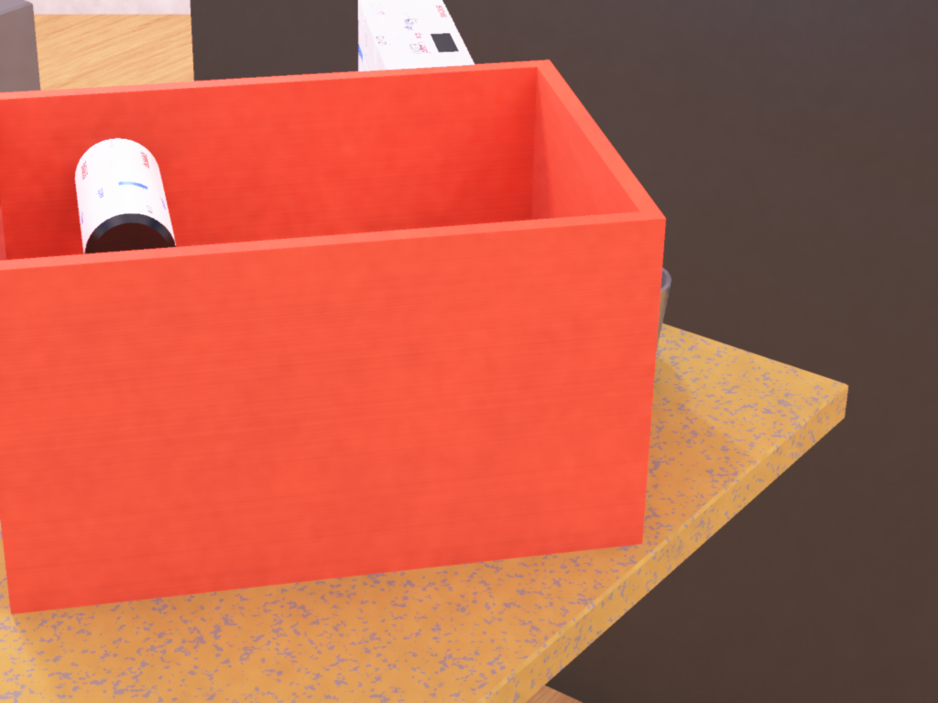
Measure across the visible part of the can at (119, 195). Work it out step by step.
Real size ≈ 5.1 cm
Edge pixels: (78, 200), (163, 190)
Size in pixels = sqrt((163 - 78)^2 + (200 - 190)^2) = 86 px
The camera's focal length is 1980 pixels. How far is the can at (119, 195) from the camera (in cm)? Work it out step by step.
Distance = focal length * real size / size in pixels = 1980 * 5.1 / 86 = 117.4 cm
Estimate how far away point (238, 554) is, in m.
1.16
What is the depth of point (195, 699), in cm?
107.8
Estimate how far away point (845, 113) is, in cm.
170.4
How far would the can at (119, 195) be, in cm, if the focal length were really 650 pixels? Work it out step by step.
Distance = focal length * real size / size in pixels = 650 * 5.1 / 86 = 38.5 cm
